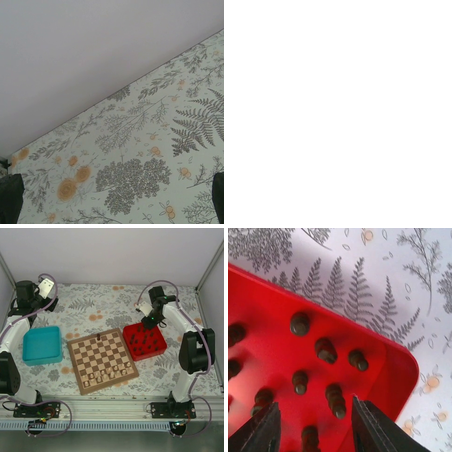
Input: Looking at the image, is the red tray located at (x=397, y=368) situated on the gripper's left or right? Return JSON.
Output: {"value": "right"}
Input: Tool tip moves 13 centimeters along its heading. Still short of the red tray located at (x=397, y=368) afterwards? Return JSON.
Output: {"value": false}
